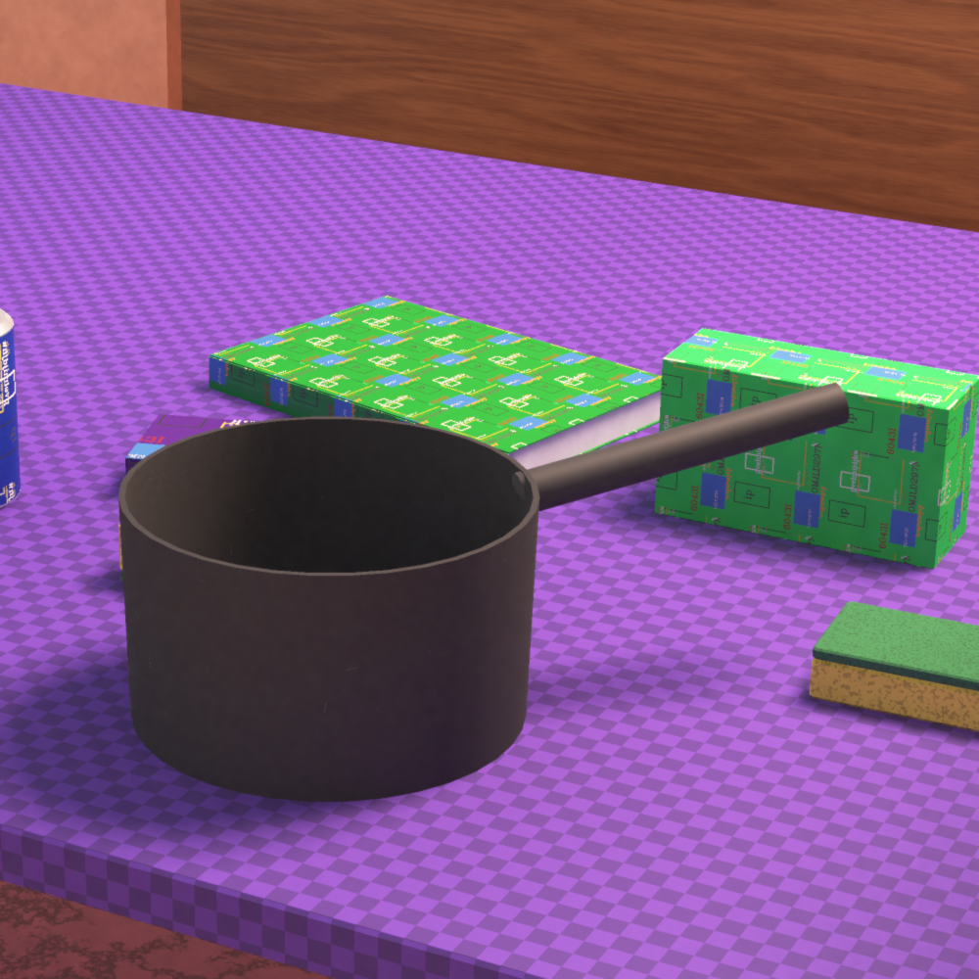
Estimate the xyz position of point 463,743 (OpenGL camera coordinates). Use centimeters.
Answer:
(-1.2, -11.8, -126.8)

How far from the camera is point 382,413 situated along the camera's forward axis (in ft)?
5.447

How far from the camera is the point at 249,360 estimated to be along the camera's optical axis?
5.708 ft

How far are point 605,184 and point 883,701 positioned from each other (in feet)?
3.138

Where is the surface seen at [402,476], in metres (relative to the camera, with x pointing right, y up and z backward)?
(-0.044, 0.007, -1.391)

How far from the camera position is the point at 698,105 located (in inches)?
162.49

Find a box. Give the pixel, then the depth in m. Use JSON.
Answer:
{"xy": [835, 474], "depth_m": 1.520}

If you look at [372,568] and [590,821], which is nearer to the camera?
[590,821]

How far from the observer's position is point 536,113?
167.45 inches

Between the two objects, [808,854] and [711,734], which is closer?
[808,854]

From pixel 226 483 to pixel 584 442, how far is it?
34.4 cm

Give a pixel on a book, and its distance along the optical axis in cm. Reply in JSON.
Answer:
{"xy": [442, 380], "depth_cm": 171.5}

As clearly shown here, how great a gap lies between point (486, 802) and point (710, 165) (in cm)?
298.7

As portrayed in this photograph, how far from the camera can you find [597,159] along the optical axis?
423.3 cm

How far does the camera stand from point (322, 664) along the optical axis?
1222mm

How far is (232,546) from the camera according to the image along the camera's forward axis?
1392mm

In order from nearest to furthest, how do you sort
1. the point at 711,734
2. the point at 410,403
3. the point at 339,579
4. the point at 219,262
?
the point at 339,579, the point at 711,734, the point at 410,403, the point at 219,262

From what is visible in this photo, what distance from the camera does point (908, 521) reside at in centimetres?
151.0

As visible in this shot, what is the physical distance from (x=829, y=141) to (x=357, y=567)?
9.047 feet
